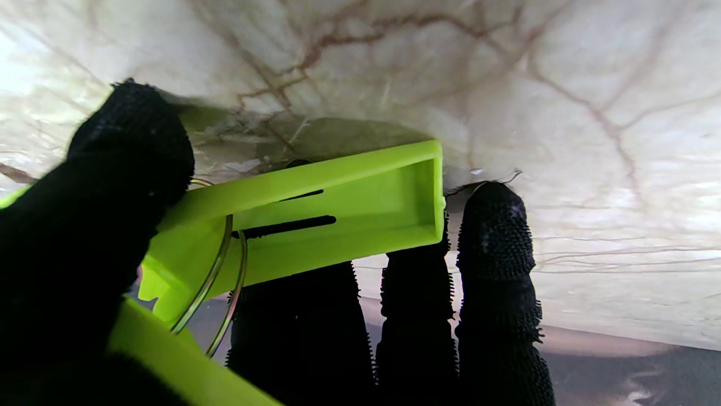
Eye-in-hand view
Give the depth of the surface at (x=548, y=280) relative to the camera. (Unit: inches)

6.3 inches

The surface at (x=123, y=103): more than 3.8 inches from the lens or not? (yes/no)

no

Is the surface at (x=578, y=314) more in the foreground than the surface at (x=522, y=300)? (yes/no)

no

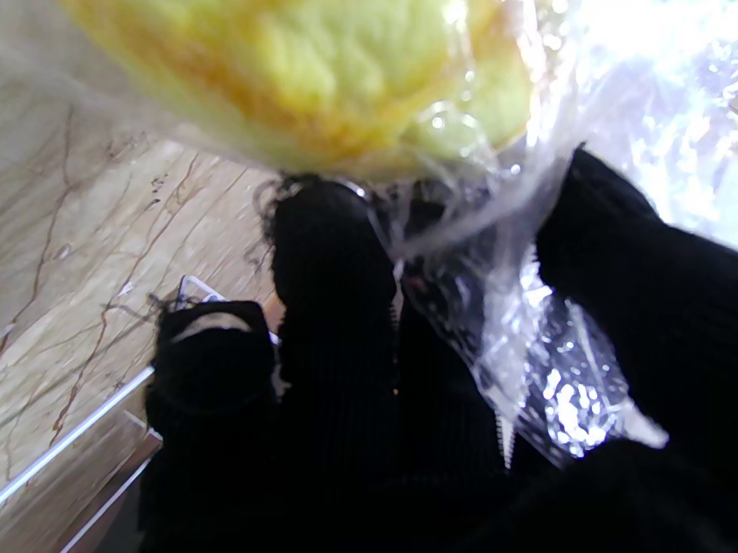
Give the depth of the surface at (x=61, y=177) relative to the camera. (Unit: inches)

5.5 inches

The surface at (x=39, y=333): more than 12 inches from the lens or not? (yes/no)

no

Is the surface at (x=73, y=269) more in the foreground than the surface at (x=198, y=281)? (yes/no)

yes

